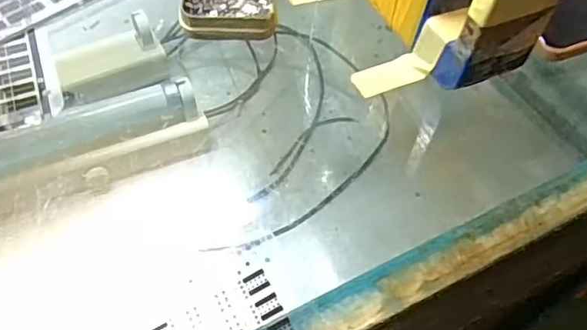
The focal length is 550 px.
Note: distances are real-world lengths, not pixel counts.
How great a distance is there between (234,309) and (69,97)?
35.4 centimetres

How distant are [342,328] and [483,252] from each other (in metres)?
0.08

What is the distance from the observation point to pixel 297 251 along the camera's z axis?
0.45 m

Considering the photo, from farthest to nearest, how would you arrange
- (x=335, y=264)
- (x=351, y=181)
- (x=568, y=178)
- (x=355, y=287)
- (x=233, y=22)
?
(x=351, y=181)
(x=335, y=264)
(x=233, y=22)
(x=568, y=178)
(x=355, y=287)

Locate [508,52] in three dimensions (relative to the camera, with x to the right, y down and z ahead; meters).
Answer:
(0.115, -0.061, 0.310)

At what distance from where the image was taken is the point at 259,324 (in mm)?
230

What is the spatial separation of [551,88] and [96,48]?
0.45 m

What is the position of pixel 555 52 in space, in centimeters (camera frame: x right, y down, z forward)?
(15.5, -6.7, 34.4)

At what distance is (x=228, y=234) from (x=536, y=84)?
1.122 ft

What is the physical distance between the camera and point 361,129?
0.53 meters

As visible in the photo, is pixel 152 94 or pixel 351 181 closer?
pixel 152 94

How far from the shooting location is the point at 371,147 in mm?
518

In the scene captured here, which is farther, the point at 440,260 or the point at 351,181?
the point at 351,181

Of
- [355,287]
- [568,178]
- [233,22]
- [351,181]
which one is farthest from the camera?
[351,181]

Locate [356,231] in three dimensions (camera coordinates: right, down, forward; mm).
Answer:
(51, 54, 464)

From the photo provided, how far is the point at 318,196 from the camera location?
48.4 cm

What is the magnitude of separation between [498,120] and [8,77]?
1.426 ft

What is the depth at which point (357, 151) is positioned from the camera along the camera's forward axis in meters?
0.51

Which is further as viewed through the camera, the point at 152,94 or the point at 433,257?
the point at 152,94

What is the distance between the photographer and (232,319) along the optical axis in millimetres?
232

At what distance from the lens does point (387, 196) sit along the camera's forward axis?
48.8cm

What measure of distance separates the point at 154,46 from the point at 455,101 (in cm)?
30.0

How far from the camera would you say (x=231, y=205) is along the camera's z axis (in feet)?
1.57
